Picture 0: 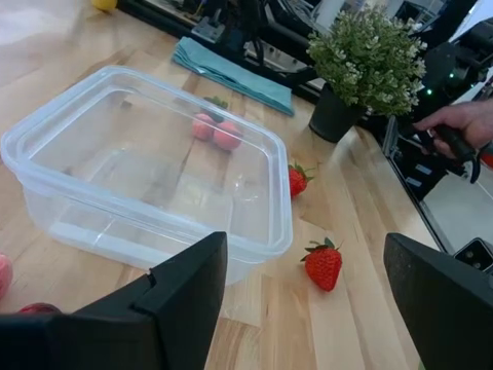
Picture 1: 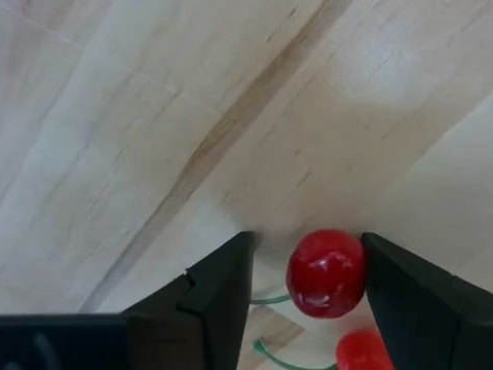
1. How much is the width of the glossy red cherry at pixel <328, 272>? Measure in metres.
0.022 metres
